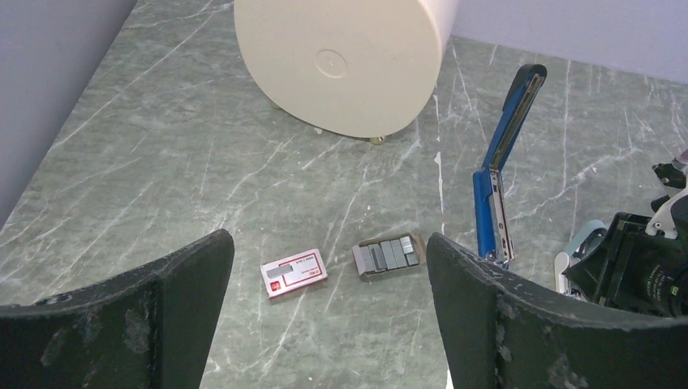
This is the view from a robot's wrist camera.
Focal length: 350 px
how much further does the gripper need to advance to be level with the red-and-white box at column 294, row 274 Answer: 0.097 m.
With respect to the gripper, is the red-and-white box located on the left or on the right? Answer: Left.
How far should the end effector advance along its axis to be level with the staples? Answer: 0.132 m.
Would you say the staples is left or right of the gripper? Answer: Right.
